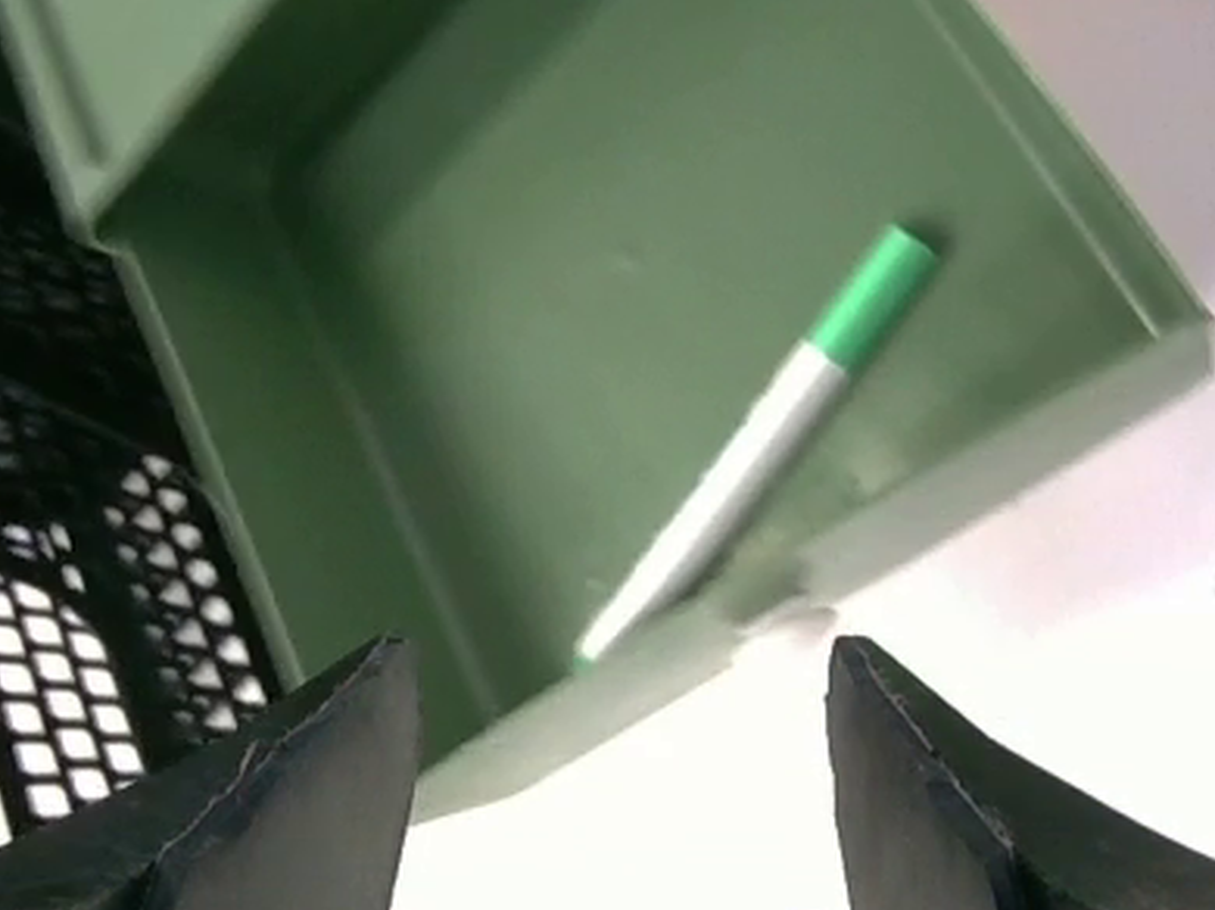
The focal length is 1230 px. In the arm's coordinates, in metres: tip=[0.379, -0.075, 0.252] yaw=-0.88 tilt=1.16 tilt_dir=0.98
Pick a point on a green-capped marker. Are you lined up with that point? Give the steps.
Green-capped marker: pixel (761, 469)
Spot straight below the gripper: (1118, 715)
Offset right in the picture ≈ -0.036 m
Offset up in the picture ≈ 0.049 m
Picture right, in the arm's axes = (cos(yaw), sin(yaw)) = (cos(-0.88), sin(-0.88)) = (0.637, -0.771)
Picture up, in the arm's axes = (-sin(yaw), cos(yaw)) = (0.771, 0.637)
Move = offset right × picture right + offset up × picture up = -0.036 × (0.637, -0.771) + 0.049 × (0.771, 0.637) = (0.015, 0.059) m
Goal = tip + move = (0.379, -0.075) + (0.015, 0.059) = (0.394, -0.016) m
Distance to move = √(0.015² + 0.059²) = 0.061 m
Lined up (within 0.02 m)? 0.061 ≥ 0.02, so no
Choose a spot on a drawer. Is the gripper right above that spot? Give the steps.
Drawer: pixel (577, 172)
Spot straight below the gripper: (1118, 715)
Offset right in the picture ≈ -0.082 m
Offset up in the picture ≈ 0.127 m
Picture right, in the arm's axes = (cos(yaw), sin(yaw)) = (cos(-0.88), sin(-0.88)) = (0.637, -0.771)
Picture up, in the arm's axes = (-sin(yaw), cos(yaw)) = (0.771, 0.637)
Move = offset right × picture right + offset up × picture up = -0.082 × (0.637, -0.771) + 0.127 × (0.771, 0.637) = (0.046, 0.144) m
Goal = tip + move = (0.379, -0.075) + (0.046, 0.144) = (0.425, 0.069) m
Distance to move = √(0.046² + 0.144²) = 0.151 m
Lined up (within 0.02 m)? 0.151 ≥ 0.02, so no
